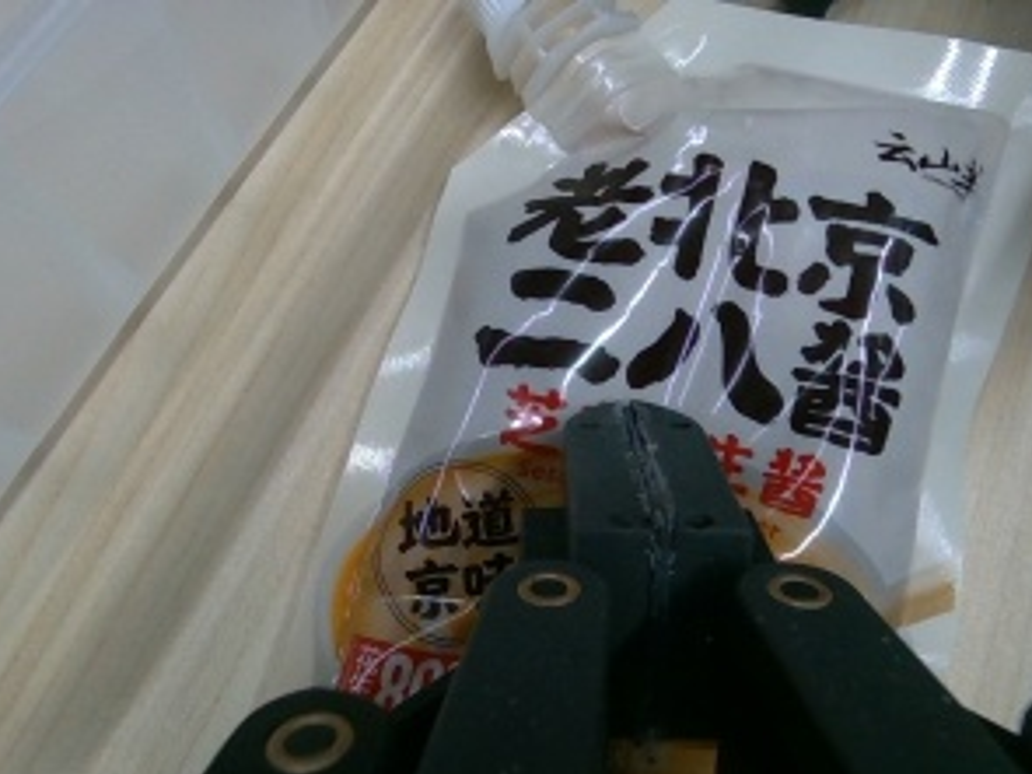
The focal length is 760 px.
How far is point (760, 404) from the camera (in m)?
0.10
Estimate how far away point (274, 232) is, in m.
0.12
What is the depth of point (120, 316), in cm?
11.2
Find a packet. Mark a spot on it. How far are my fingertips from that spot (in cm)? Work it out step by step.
Where the fingertips would meet: at (624, 471), depth: about 11.4 cm
Packet: at (732, 246), depth: about 10.5 cm
Forward = object depth - fingertip depth = 10.5 - 11.4 = -0.9 cm
Right of the fingertips: about 1.4 cm
Down from the fingertips: about -3.1 cm
Distance = sqrt(forward^2 + right^2 + down^2) = sqrt((-0.9)^2 + 1.4^2 + (-3.1)^2) = 3.5 cm
